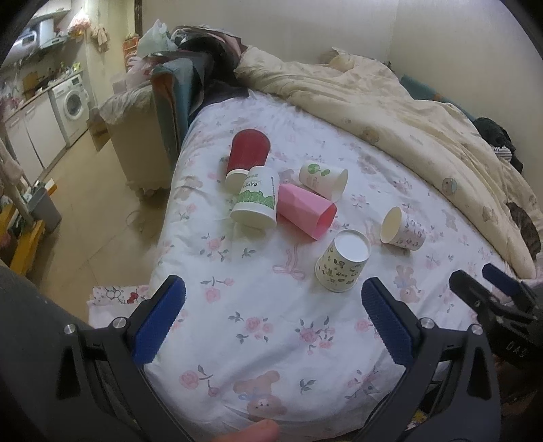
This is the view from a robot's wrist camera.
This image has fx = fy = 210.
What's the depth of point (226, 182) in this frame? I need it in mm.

Around 370mm

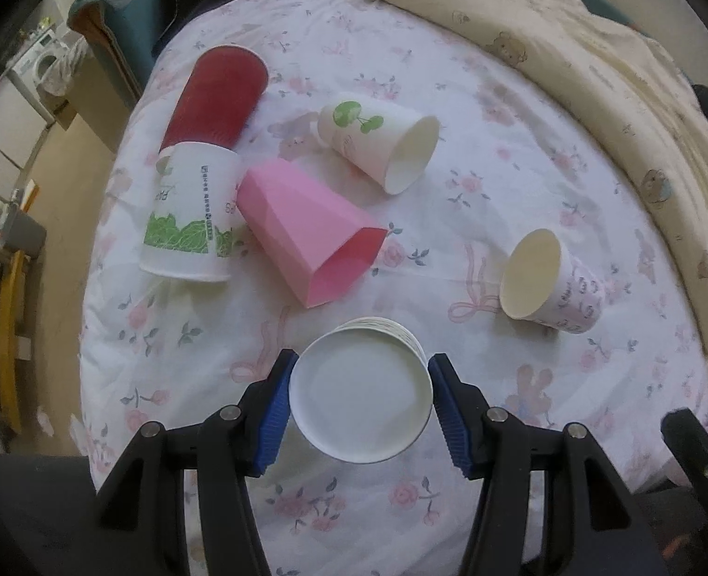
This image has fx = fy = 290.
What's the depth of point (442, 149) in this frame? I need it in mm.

Around 243mm

